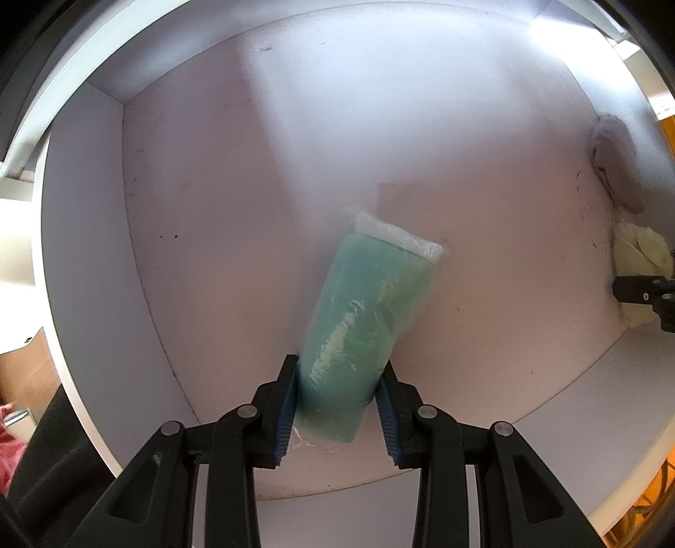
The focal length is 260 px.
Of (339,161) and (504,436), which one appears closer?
(504,436)

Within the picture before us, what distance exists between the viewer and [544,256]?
0.126 m

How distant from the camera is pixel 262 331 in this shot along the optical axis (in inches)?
5.31

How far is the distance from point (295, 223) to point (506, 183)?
0.127 m

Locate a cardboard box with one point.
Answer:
(30, 379)

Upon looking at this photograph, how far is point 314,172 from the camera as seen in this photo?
0.125m

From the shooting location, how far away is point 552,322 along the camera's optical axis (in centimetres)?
13.0

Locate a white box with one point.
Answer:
[85,235]

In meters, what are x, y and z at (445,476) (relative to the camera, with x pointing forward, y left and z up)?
(0.049, -0.027, -0.046)

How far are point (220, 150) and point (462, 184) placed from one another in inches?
5.45

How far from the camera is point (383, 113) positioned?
120 mm

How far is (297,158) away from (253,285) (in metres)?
0.072

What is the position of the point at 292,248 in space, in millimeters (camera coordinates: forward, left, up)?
(129, 23, 23)

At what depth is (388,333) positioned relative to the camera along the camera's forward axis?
0.099m

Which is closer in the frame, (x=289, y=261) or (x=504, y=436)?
(x=504, y=436)

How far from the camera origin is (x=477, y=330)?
0.433 ft

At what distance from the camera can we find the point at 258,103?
0.119 m

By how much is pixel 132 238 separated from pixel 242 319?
9.7 cm
